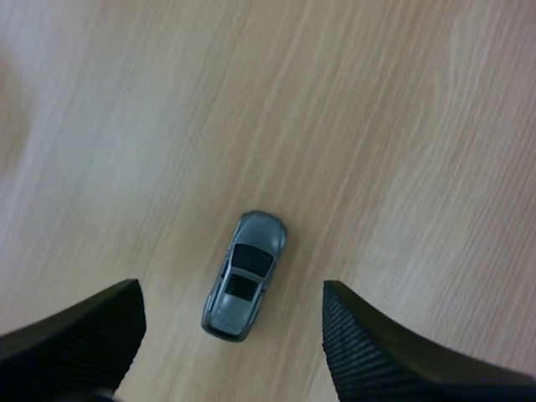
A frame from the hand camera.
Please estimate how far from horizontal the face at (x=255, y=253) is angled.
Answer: Around 11 deg.
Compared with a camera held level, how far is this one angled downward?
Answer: Around 88 deg.
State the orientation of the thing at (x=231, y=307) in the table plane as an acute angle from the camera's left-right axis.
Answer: Around 67 deg.
